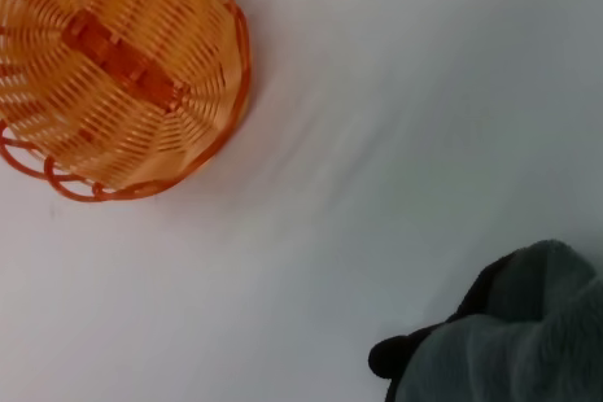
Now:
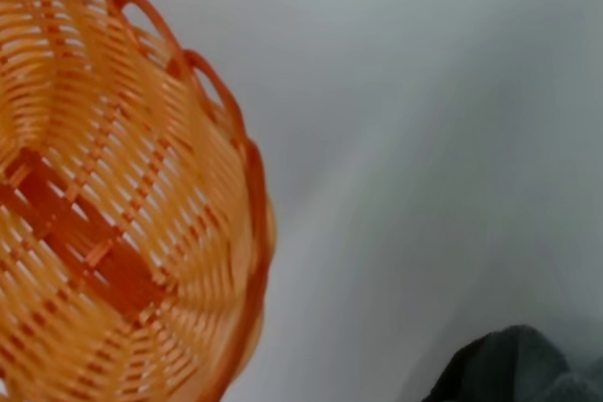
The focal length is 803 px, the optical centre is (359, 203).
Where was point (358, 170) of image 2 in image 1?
[382, 85]
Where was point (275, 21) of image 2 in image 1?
out of view
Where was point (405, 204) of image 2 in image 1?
[430, 119]
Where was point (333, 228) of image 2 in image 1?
[357, 146]
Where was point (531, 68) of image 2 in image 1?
out of view
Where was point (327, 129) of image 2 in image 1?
[349, 43]
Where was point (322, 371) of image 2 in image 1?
[347, 289]
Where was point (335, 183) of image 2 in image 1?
[358, 99]
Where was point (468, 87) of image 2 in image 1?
out of view
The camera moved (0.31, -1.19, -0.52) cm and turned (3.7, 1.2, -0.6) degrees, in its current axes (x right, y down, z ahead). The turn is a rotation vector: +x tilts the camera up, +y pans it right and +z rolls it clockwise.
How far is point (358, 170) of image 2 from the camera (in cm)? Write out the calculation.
Same point in image 1: (382, 85)
Lens distortion: small
Corrected for the turn = (382, 85) rotated by (-3.7, -1.2, 0.6) degrees = (366, 138)
Disparity in y = 138 - 170 = -32 px
Pixels from centre = 138 - 203 = -65 px
Depth = (focal length × move down - pixels from centre × move ahead) / disparity = (803 × (-1.19) - (-65) × (-0.52)) / (-32) = (-955.57 - 33.8) / (-32) = -989.37 / (-32) = 30.9 cm
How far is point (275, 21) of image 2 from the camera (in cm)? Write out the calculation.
Same point in image 1: out of view, so can't triangulate
Estimated depth ≈ 32.0 cm
